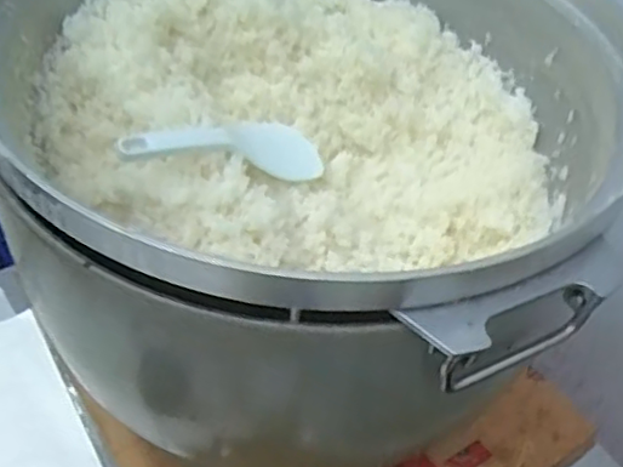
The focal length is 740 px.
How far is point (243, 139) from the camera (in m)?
0.575
